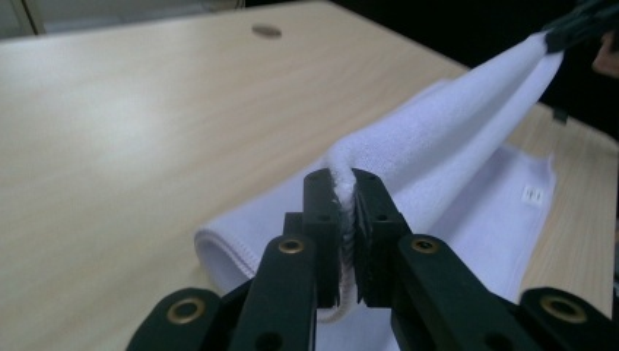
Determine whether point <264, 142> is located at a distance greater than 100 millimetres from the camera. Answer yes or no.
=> yes
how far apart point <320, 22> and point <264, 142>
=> roughly 380 millimetres
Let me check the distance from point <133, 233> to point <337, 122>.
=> roughly 238 millimetres
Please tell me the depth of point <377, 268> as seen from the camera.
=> roughly 77 millimetres
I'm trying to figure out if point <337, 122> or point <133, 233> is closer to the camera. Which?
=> point <133, 233>
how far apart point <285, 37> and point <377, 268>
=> roughly 496 millimetres
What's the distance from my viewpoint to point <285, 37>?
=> roughly 506 millimetres
